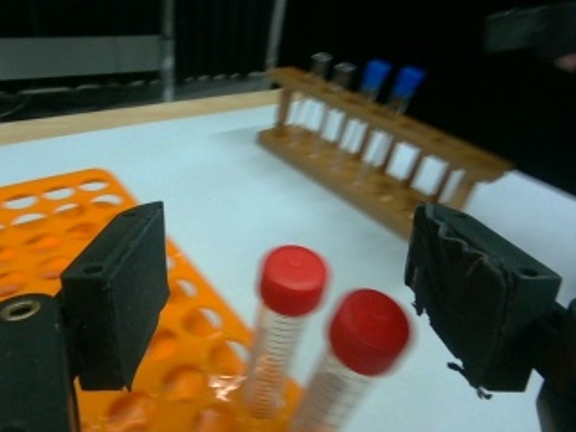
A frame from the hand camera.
Question: I'm about to grab the red screw cap at pixel (292,281). How wide is it?
Answer: 1.8 cm

